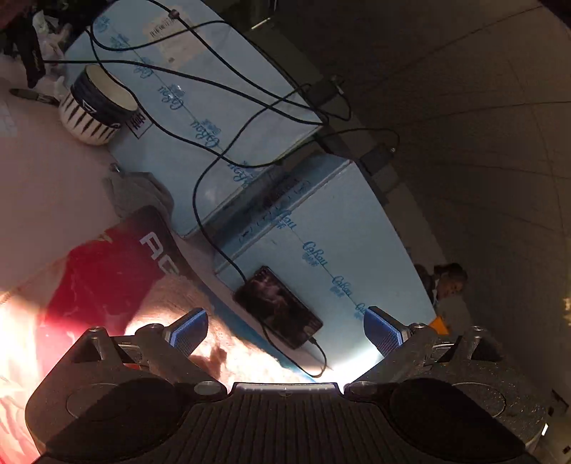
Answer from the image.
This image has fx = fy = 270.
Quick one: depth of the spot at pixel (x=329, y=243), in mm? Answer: 421 mm
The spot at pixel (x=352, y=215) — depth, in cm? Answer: 41.1 cm
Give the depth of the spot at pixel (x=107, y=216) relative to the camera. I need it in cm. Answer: 24.3 cm
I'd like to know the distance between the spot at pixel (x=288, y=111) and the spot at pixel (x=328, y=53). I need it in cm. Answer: 344.9 cm
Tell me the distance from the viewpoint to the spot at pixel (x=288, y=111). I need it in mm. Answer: 346 mm
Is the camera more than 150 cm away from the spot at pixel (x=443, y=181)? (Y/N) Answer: Y
